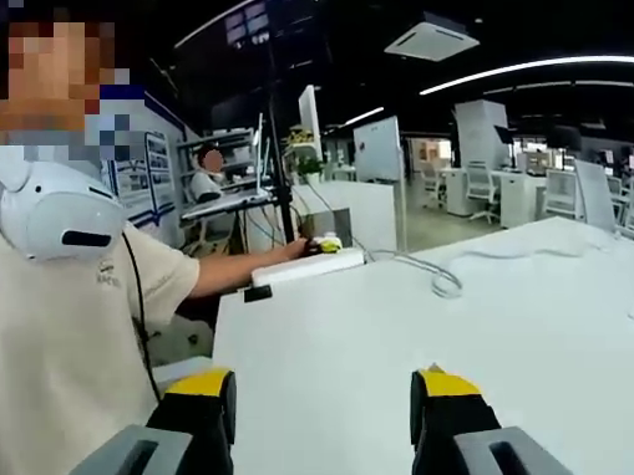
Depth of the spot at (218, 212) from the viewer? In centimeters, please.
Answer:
About 70.3 cm.
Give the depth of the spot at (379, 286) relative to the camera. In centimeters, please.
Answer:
The spot at (379, 286) sits about 42.3 cm away.
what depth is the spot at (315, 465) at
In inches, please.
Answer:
Its depth is about 5.5 in.
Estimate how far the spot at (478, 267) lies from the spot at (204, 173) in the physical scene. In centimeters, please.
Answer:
The distance is about 210.8 cm.
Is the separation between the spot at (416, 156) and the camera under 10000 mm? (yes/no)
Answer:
yes
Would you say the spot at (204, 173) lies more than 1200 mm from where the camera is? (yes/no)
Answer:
yes
